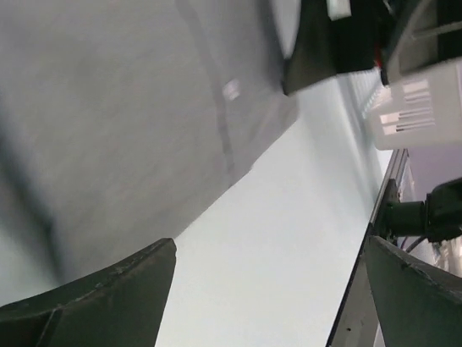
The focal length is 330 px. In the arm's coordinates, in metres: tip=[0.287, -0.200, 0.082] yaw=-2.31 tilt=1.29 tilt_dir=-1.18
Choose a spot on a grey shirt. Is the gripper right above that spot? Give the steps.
Grey shirt: pixel (126, 111)
Spot straight below the gripper: (170, 244)
Error right in the image ≈ -0.037 m
Error up in the image ≈ 0.065 m
Image right, in the arm's axes = (cos(yaw), sin(yaw)) = (cos(-2.31), sin(-2.31)) = (-0.674, -0.739)
Image up, in the arm's axes = (-sin(yaw), cos(yaw)) = (0.739, -0.674)
Move = error right × image right + error up × image up = -0.037 × (-0.674, -0.739) + 0.065 × (0.739, -0.674) = (0.073, -0.016) m
Target = tip + move = (0.287, -0.200) + (0.073, -0.016) = (0.360, -0.216) m
Distance to move = √(0.073² + (-0.016)²) = 0.075 m
Lined up (within 0.02 m)? 0.075 ≥ 0.02, so no
